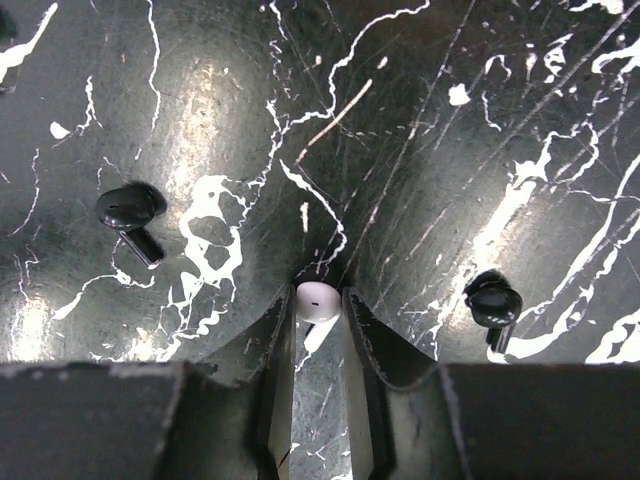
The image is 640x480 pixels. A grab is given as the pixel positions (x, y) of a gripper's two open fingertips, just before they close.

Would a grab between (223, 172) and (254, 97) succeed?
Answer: No

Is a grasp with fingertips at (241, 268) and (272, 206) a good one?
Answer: No

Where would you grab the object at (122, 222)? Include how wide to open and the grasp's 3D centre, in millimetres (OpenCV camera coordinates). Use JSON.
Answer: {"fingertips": [[125, 155], [137, 249]], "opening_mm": 35, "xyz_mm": [-69, -14, 141]}

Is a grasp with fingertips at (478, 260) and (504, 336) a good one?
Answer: Yes

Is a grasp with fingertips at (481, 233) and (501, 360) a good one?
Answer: Yes

